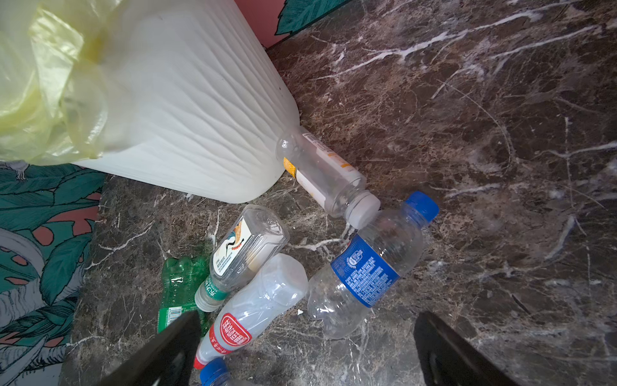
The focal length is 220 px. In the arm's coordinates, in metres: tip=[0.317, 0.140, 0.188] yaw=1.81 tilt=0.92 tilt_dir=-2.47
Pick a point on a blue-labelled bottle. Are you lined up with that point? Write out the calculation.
Blue-labelled bottle: pixel (348, 286)
Going straight down, the gripper lands at: (368, 301)
Offset right in the picture ≈ -0.015 m
Offset up in the picture ≈ 0.013 m
Picture right, in the arm's axes = (cos(yaw), sin(yaw)) = (cos(1.81), sin(1.81)) = (-0.237, 0.972)
Picture up, in the arm's axes = (-sin(yaw), cos(yaw)) = (-0.972, -0.237)
Move = offset right · picture right + offset up · picture up = -0.015 · (-0.237, 0.972) + 0.013 · (-0.972, -0.237) = (-0.009, -0.018) m
New position = tip + move = (0.317, 0.140) + (-0.009, -0.018) = (0.308, 0.122) m
Distance to move = √((-0.009)² + (-0.018)²) = 0.02012 m
Lined up (within 0.02 m)? 0.02012 ≥ 0.02, so no
